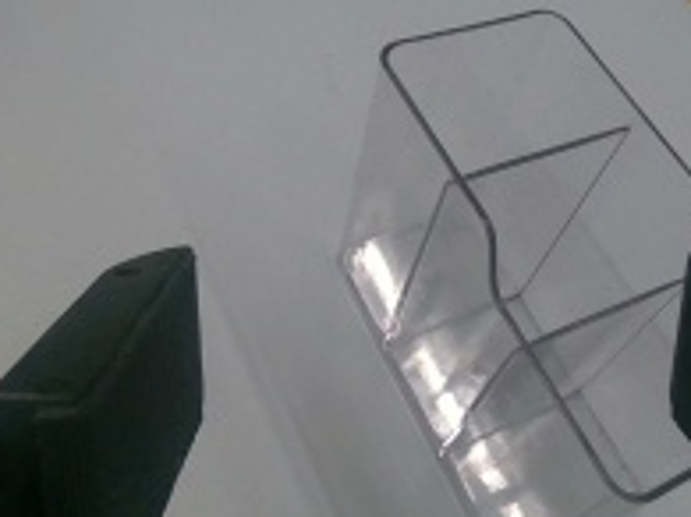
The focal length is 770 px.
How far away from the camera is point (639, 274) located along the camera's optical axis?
0.23m

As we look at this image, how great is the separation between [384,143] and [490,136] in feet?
0.12

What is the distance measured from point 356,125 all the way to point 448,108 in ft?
0.35

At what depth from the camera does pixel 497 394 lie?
202mm

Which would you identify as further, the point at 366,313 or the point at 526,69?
the point at 366,313

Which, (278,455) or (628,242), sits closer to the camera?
(628,242)

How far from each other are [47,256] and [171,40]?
0.12 meters

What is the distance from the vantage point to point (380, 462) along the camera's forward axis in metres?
0.25

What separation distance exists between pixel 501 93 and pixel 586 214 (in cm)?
4.5

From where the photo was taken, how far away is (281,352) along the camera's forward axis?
265mm

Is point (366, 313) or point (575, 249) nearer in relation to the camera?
point (575, 249)

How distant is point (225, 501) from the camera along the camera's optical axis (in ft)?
0.77

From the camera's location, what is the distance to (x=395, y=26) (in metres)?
0.36

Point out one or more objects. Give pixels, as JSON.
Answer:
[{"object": "box", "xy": [529, 285]}]

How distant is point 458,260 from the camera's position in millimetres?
197

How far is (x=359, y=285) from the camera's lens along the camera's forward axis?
0.28 meters

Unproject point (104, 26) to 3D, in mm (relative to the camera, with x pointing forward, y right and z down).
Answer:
(335, -105, -101)

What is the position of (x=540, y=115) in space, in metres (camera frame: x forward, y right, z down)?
(0.230, 0.059, -0.043)
